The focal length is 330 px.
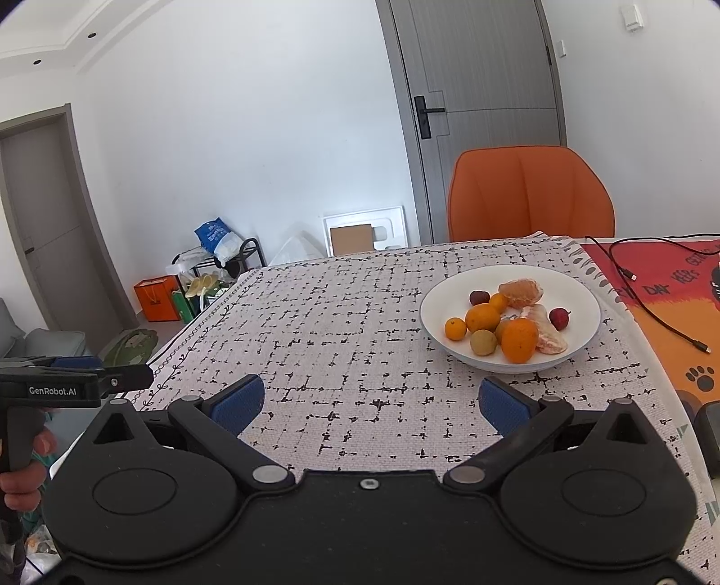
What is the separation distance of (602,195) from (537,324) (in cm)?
65.7

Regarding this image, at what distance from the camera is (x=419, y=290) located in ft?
1.595

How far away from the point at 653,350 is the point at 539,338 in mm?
138

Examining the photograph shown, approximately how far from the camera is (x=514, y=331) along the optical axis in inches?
11.78

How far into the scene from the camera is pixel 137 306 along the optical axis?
2423mm

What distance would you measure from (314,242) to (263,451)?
181.6 cm

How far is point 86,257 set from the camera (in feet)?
6.407

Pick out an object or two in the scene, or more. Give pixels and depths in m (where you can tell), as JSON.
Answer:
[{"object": "orange chair", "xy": [531, 194], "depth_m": 0.818}, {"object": "red mat", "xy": [675, 288]}, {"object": "tablecloth", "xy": [351, 342], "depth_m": 0.413}, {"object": "black cable", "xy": [648, 306]}]

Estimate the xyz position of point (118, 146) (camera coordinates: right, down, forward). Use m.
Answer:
(-1.932, -1.160, 1.838)

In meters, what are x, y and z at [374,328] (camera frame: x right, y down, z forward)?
(0.006, 0.040, 0.431)

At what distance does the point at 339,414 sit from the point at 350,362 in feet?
0.257

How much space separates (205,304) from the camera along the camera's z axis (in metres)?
1.858

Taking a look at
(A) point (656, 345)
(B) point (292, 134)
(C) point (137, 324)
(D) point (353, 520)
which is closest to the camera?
(D) point (353, 520)

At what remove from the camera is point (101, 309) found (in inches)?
83.34

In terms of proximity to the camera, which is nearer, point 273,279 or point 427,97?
point 273,279

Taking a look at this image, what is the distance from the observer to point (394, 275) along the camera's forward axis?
0.552 meters

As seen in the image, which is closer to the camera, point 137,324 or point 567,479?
point 567,479

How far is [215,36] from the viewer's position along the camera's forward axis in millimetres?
1439
